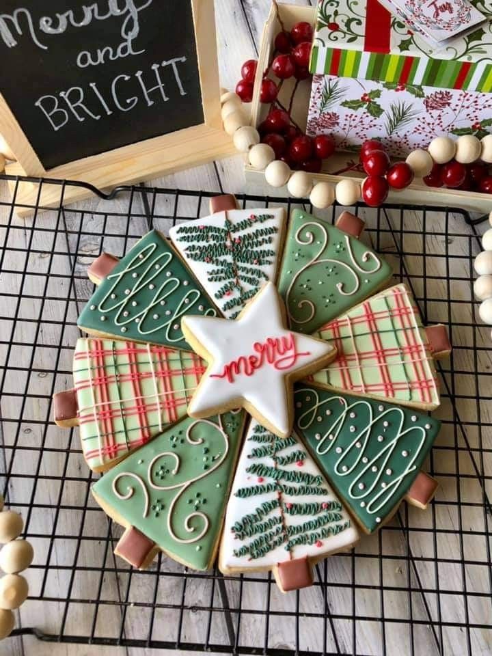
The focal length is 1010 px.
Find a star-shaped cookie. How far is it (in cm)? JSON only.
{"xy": [253, 362], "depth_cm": 65.8}
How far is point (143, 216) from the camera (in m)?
0.760
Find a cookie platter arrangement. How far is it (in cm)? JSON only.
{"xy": [253, 392], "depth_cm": 65.2}
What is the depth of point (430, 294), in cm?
77.0
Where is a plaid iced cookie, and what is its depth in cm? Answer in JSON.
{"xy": [125, 395], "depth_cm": 66.6}
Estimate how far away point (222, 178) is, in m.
0.810
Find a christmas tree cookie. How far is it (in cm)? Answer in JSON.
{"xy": [281, 512], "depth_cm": 64.5}
